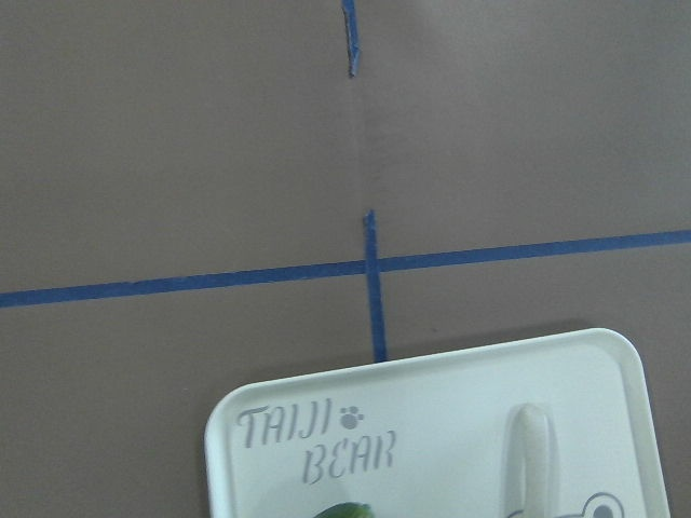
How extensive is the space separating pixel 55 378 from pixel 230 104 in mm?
223

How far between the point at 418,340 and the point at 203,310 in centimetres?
15.2

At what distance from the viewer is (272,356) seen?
34.6 centimetres

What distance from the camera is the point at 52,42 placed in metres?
0.359

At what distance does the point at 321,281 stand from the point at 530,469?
199mm

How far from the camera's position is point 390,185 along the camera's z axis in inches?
14.64

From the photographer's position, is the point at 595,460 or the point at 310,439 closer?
the point at 310,439

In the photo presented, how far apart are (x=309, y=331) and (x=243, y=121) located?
6.29 inches

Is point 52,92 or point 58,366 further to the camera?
point 52,92

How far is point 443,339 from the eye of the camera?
0.362m

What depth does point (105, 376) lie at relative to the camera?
0.333m

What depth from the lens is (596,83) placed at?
0.402 meters

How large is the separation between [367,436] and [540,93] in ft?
0.960

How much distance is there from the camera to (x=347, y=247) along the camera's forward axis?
36.2 cm

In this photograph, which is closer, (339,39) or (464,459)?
(464,459)

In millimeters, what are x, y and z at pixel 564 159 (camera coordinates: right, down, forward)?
(169, -80, 390)

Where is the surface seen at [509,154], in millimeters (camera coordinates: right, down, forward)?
(125, -82, 385)

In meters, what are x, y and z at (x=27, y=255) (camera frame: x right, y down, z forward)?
(-0.215, -0.005, 0.338)

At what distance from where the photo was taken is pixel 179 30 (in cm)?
37.1

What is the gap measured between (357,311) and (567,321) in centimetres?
15.8

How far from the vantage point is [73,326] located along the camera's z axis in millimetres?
335
